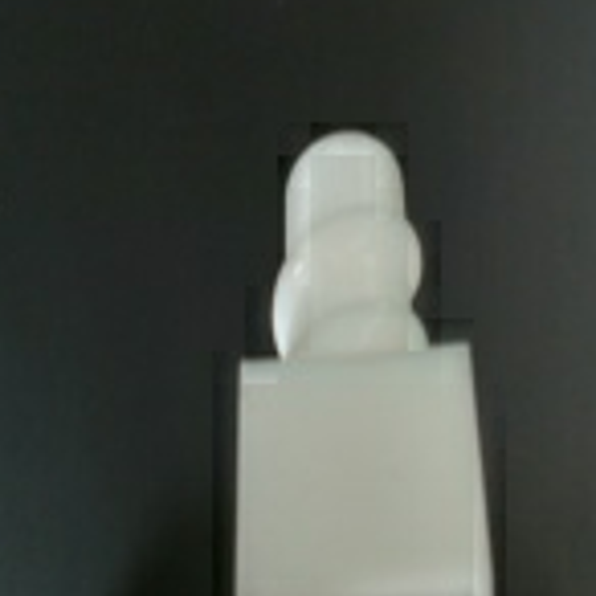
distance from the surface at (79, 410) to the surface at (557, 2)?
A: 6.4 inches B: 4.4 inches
A
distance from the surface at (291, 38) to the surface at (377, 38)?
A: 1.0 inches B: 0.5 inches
A
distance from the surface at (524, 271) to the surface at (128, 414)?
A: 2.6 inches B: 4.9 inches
B
